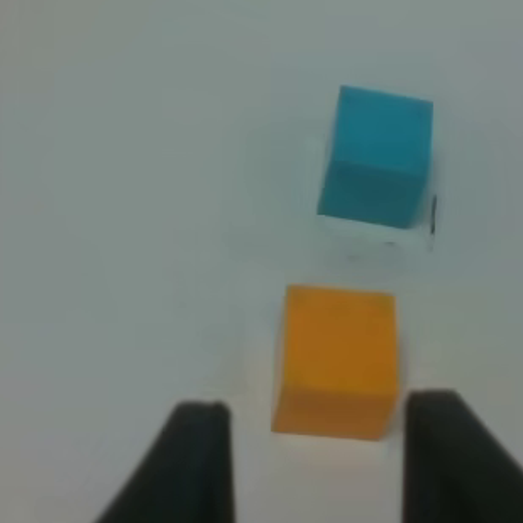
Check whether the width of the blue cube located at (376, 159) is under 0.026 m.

No.

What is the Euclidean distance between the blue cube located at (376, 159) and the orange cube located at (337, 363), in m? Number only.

0.095

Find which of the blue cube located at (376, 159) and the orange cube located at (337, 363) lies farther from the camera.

blue cube

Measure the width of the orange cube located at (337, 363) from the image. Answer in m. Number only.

0.040

